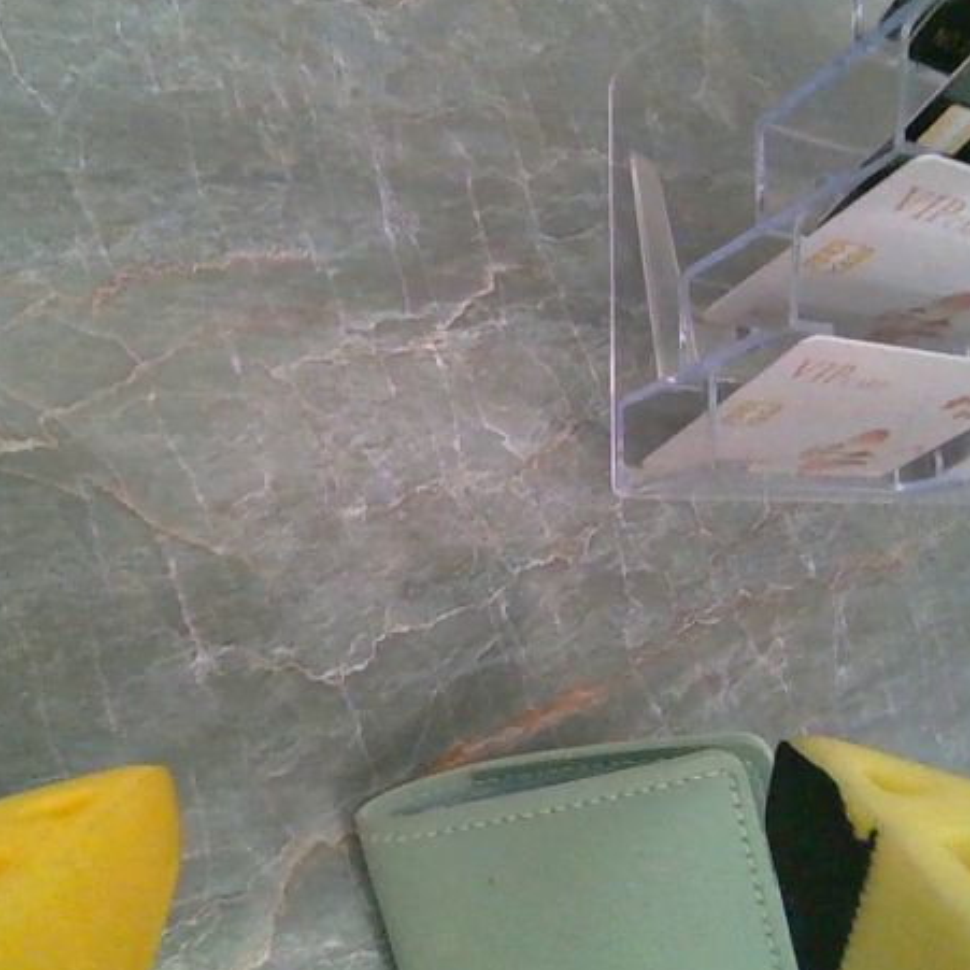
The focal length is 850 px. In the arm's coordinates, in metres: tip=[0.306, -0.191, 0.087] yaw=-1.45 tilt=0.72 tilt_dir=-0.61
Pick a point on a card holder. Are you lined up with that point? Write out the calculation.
Card holder: at (571, 880)
Where the gripper would land if lowered vertically: (274, 679)
Offset right in the picture: about 0.042 m
Offset up in the picture: about -0.034 m
Picture right, in the arm's axes = (cos(yaw), sin(yaw)) = (cos(-1.45), sin(-1.45)) = (0.121, -0.993)
Picture up, in the arm's axes = (-sin(yaw), cos(yaw)) = (0.993, 0.121)
Move = offset right * picture right + offset up * picture up = 0.042 * (0.121, -0.993) + (-0.034) * (0.993, 0.121) = (-0.029, -0.046) m
New position = tip + move = (0.306, -0.191) + (-0.029, -0.046) = (0.277, -0.237) m
Length of the move = sqrt((-0.029)^2 + (-0.046)^2) = 0.054 m
Lined up (within 0.02 m)? 0.054 >= 0.02, so no
